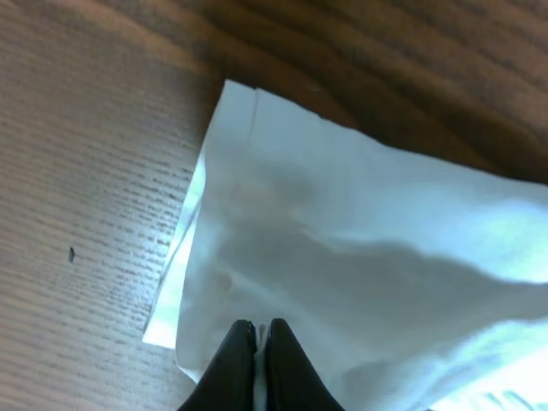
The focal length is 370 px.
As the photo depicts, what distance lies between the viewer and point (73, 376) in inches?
6.86

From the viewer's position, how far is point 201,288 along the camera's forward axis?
160mm

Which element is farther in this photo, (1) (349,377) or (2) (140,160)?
(1) (349,377)

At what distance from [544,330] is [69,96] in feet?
0.743

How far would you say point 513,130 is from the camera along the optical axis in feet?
0.507

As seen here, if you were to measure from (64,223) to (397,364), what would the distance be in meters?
0.164

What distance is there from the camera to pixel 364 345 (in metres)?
0.173

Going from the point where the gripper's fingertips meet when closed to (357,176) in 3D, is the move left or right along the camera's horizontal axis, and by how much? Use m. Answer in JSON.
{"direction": "right", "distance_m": 0.039}

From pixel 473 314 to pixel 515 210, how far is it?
50 millimetres

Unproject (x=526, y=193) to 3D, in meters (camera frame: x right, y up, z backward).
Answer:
(0.104, 0.005, -0.158)

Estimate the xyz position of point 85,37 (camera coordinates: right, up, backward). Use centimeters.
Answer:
(-6.9, 6.2, -13.1)

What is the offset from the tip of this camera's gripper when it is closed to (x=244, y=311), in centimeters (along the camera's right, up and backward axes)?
(-0.7, -1.2, -6.6)

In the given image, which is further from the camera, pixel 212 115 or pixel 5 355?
pixel 5 355

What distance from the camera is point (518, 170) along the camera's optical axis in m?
0.160

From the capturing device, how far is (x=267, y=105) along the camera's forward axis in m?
0.141

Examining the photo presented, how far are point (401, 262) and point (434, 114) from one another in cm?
6.2

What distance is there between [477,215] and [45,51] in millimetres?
180

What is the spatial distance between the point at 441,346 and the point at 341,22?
0.147 meters

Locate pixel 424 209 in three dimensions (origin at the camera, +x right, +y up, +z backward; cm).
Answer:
(6.0, -0.2, -15.4)

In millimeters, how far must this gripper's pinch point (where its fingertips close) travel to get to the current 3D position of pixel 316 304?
74

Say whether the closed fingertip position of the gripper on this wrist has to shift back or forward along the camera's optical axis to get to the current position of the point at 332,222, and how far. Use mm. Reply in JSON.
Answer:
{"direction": "forward", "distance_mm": 57}

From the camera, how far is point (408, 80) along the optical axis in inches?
5.71

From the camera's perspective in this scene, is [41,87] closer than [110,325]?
Yes

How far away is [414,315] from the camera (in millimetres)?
170

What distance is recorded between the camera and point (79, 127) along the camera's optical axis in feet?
0.459
